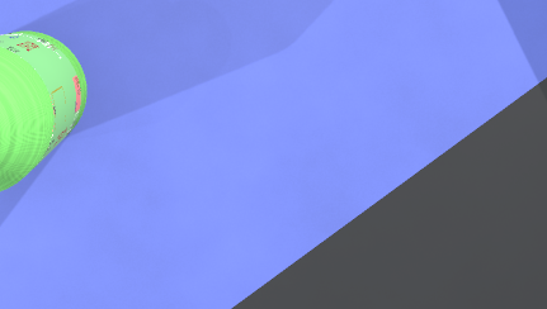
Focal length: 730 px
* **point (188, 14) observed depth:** 314 millimetres
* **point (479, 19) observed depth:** 324 millimetres
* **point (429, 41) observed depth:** 325 millimetres
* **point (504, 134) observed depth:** 337 millimetres
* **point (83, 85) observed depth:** 310 millimetres
